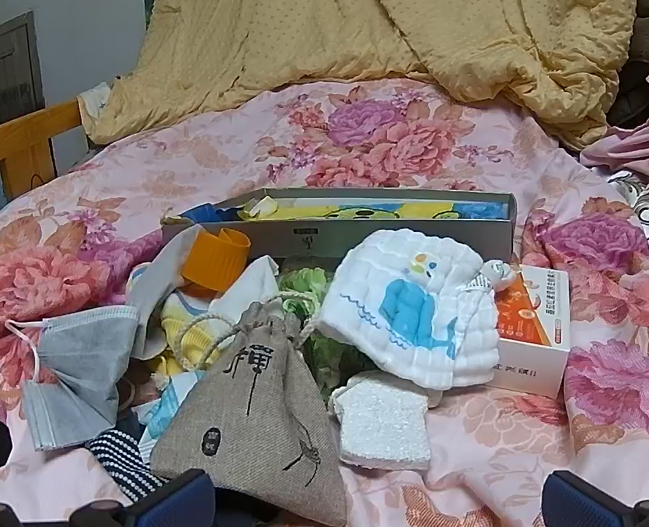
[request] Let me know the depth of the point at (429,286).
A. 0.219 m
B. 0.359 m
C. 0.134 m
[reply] B
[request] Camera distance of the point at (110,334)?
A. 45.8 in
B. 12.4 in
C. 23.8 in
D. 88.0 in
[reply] B
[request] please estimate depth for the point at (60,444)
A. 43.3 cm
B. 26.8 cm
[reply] B
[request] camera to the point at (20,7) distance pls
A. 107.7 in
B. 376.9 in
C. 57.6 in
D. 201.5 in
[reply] C
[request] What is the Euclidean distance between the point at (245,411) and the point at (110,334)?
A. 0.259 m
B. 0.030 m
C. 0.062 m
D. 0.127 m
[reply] D
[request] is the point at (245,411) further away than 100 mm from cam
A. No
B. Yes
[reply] B
